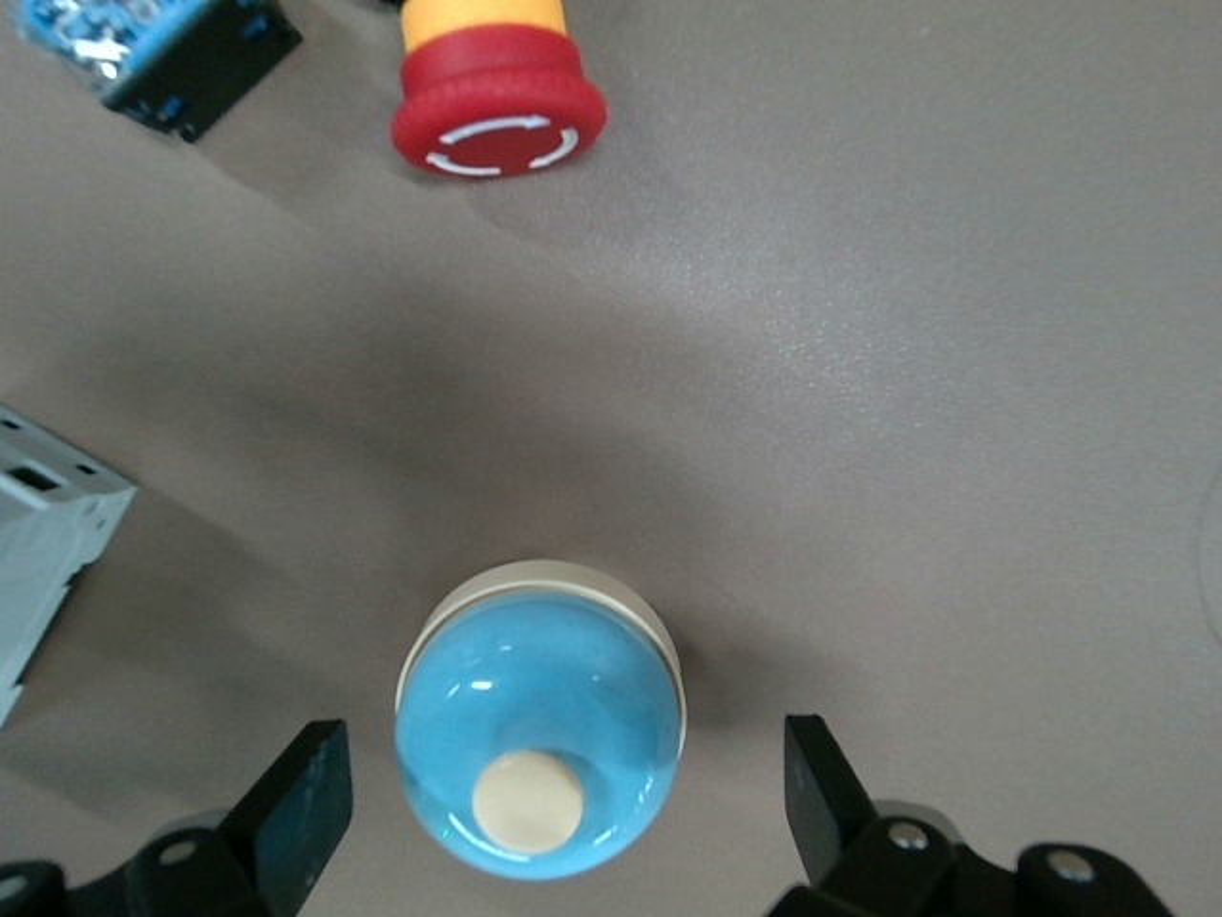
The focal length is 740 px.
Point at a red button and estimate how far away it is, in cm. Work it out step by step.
Location: (499, 96)
Opposite edges: (405, 101), (602, 101)
Apparent size = 602 - 405 = 197 px
Real size ≈ 3.2 cm
Depth = focal length * real size / apparent size = 740 * 3.2 / 197 = 12.0 cm
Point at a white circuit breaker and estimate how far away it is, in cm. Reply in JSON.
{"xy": [65, 501], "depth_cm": 13.9}
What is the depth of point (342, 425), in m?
0.159
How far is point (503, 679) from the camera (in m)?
0.135
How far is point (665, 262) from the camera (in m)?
0.154
